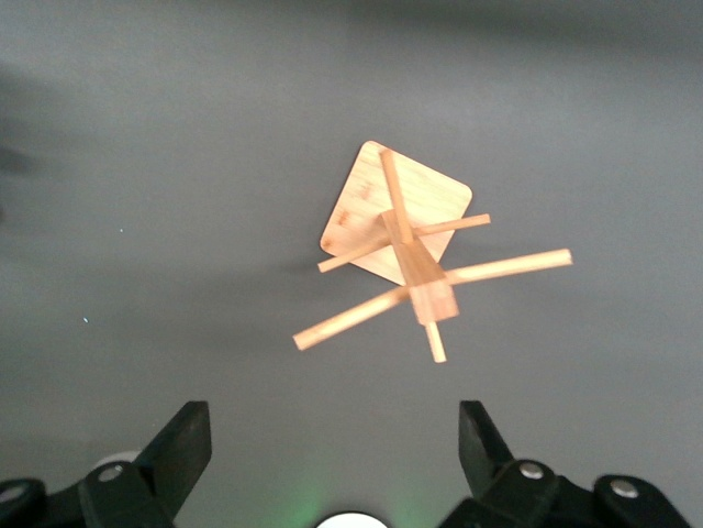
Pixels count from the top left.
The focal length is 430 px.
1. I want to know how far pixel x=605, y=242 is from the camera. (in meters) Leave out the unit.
0.595
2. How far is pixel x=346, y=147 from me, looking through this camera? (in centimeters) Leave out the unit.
56.6
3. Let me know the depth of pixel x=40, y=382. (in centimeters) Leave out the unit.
64.8
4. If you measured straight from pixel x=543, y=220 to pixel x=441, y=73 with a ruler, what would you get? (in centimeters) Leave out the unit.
24.2
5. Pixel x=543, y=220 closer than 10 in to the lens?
nope
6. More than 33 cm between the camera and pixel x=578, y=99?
yep
